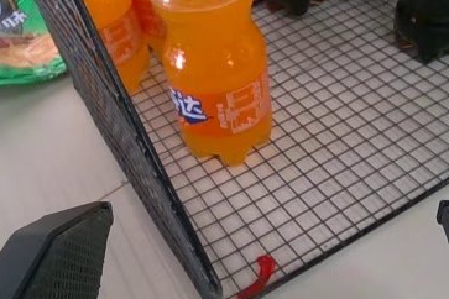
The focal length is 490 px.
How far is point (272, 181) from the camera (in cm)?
31.0
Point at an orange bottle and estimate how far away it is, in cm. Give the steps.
Pixel: (210, 37)
Opposite edges: (165, 33), (252, 21)
Span in the image = √((252 - 165)² + (33 - 21)²) = 88 px
Real span ≈ 4.7 cm
Distance = focal length × real span / span in the image = 490 × 4.7 / 88 = 26.2 cm
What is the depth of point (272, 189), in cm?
30.4
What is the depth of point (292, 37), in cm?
40.8
